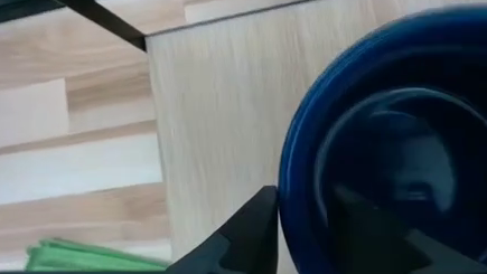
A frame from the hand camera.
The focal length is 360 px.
Prompt: how far ahead of the gripper tips is the dark blue mug along its axis
Response: 3 cm

Prompt: What horizontal-and-vertical displacement aligns the gripper with the dark blue mug?
Response: Right 7 cm / up 3 cm

